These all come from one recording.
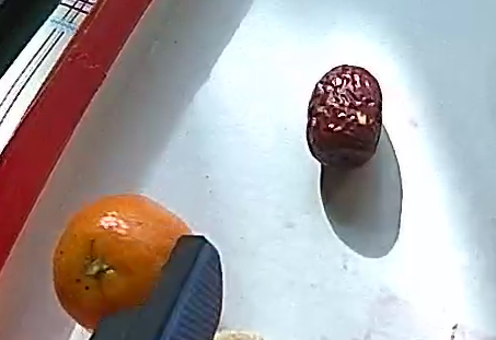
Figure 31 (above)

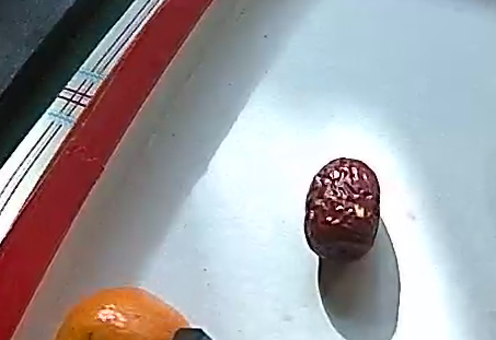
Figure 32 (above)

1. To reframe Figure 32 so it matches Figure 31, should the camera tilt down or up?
down
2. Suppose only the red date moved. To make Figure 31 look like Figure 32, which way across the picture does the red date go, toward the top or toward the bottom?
toward the bottom
